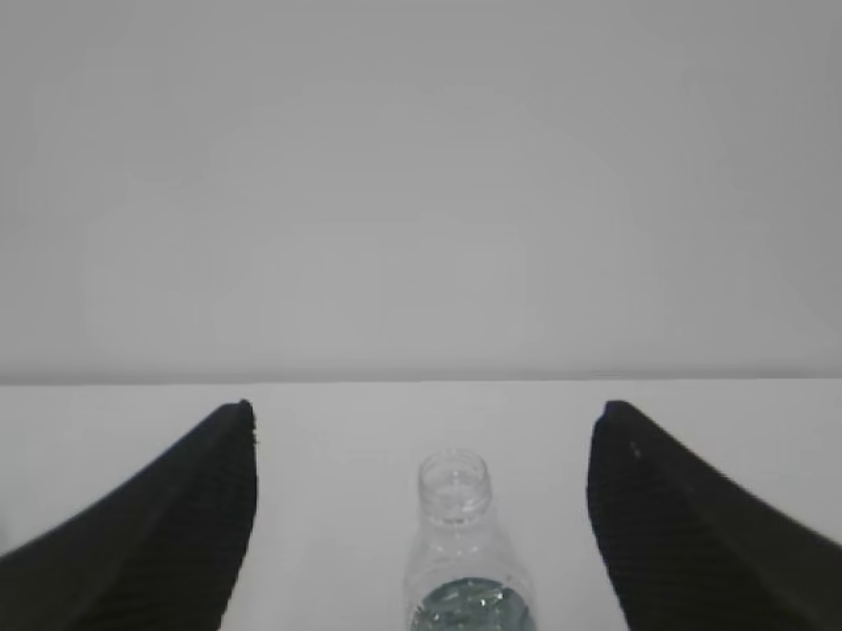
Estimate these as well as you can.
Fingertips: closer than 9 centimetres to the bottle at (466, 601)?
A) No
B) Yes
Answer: A
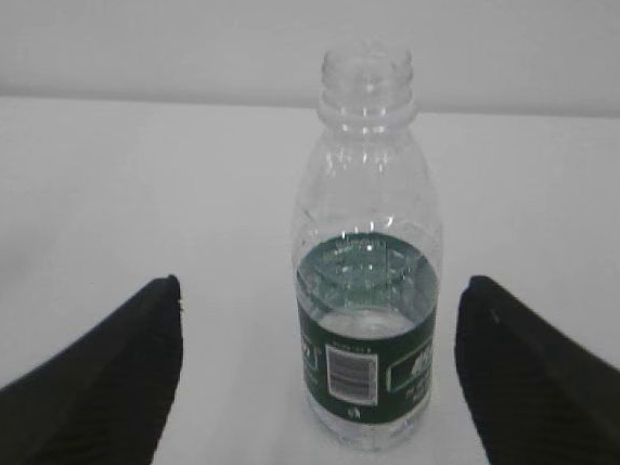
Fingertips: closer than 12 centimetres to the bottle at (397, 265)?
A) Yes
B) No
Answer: A
